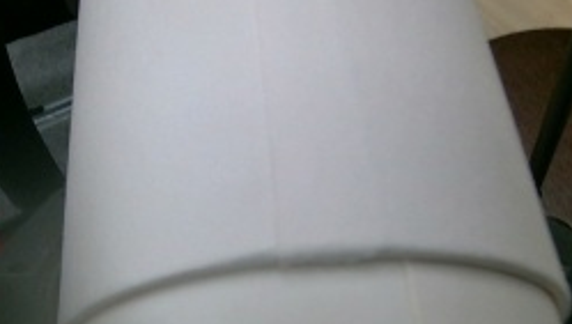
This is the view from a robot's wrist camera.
1. Taking depth into account, what's the distance between the cup at 299,189 and the surface at 396,265 in mm? A rough figure will do. Format: JSON
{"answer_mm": 14}
2. How far off is the cup at 299,189 from whoever took this picture in mm? A rough figure will do. Format: JSON
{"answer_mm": 57}
3. Depth to the surface at 318,86, please. Give it in mm. A rough figure will do. Format: JSON
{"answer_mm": 64}
